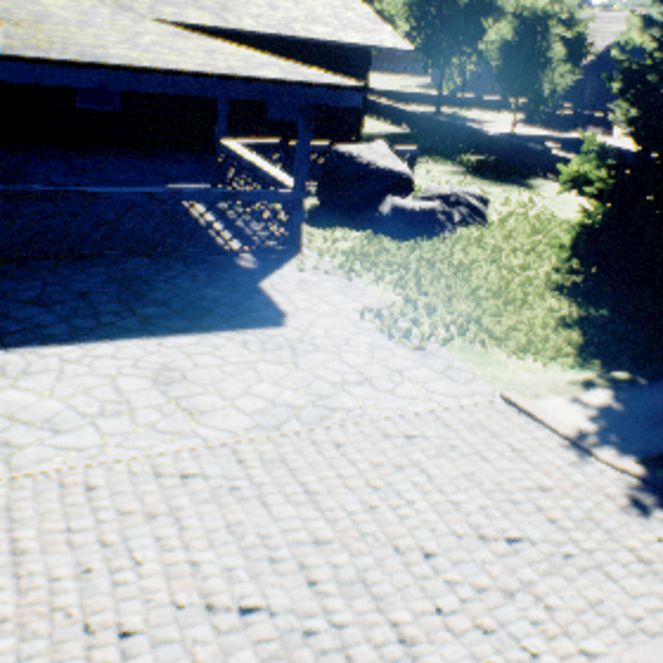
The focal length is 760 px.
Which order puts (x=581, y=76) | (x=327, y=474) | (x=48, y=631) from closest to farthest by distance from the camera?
1. (x=48, y=631)
2. (x=327, y=474)
3. (x=581, y=76)

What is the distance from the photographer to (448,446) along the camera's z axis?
753 centimetres

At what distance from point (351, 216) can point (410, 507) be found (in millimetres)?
9811

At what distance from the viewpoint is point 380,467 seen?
23.3 feet

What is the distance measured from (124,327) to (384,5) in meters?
31.6

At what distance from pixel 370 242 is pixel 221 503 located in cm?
811

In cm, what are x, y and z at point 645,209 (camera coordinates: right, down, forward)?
(496, -192, 1130)

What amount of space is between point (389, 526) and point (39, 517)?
8.47 feet

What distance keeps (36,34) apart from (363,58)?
42.5 ft

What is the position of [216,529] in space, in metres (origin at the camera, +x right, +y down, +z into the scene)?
(-0.80, 1.38, 6.18)

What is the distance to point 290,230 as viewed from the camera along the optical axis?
42.2 ft

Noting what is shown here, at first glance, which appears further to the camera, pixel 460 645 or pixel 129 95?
pixel 129 95

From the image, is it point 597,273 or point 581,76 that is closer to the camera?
point 597,273

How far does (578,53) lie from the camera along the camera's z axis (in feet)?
135

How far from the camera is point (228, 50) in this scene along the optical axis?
11817mm

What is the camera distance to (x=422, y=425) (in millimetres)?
7909

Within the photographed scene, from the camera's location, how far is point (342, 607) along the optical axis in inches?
217

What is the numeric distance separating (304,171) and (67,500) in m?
7.30

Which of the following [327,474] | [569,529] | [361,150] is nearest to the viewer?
[569,529]

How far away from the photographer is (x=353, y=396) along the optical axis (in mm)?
8394

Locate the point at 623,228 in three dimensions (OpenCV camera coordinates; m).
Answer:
(5.04, -1.78, 12.42)

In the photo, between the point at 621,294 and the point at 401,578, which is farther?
the point at 621,294

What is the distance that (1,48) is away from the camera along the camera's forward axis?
9729 millimetres
